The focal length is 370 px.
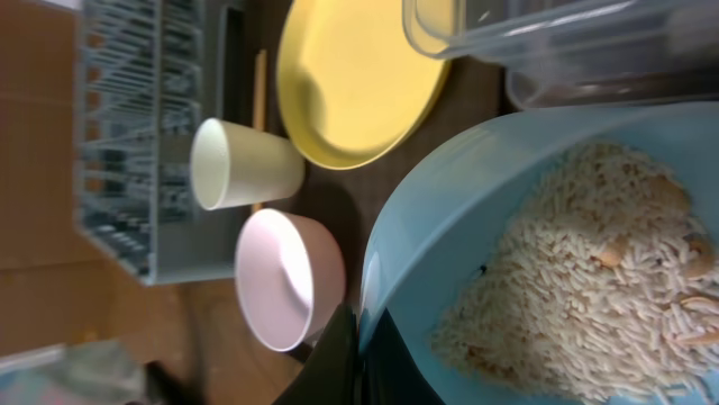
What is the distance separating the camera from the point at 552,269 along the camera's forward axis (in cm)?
13.2

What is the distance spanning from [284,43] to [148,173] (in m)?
0.441

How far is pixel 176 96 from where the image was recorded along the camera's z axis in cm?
38.5

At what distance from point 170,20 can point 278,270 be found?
28.1cm

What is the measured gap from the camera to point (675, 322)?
12.6cm

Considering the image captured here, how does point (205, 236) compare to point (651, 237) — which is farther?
point (205, 236)

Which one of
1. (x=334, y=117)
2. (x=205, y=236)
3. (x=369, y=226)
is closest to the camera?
(x=369, y=226)

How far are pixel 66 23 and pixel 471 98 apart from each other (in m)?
1.027

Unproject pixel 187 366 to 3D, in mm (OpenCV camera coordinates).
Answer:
(-271, 265, 580)

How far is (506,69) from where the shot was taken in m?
0.211

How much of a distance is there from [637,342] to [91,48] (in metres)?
0.912

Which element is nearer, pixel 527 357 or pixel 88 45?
pixel 527 357

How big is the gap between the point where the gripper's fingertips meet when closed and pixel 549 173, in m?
0.085

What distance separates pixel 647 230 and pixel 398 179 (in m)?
0.162

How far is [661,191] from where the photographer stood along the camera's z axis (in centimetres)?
12.2

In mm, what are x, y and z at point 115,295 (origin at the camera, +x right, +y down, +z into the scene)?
(-618, 242, 927)

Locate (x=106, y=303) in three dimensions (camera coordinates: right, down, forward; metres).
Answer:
(-0.659, 0.270, 0.952)

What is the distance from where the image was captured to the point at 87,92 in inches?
27.88

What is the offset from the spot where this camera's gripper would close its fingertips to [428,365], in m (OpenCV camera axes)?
(0.026, 0.024, 0.036)

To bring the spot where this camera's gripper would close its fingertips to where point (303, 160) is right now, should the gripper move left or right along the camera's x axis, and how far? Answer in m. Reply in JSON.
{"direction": "left", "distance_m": 0.050}

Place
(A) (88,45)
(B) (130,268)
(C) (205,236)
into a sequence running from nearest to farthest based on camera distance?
(C) (205,236)
(B) (130,268)
(A) (88,45)

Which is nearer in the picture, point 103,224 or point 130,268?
point 130,268

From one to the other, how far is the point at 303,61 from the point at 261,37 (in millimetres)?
99

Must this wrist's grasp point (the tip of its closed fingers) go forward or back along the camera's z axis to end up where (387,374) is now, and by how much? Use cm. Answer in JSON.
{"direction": "back", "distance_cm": 3.5}

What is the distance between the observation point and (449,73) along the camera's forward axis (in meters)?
0.239

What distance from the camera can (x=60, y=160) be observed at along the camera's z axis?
0.856m

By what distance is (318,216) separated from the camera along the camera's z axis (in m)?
0.337
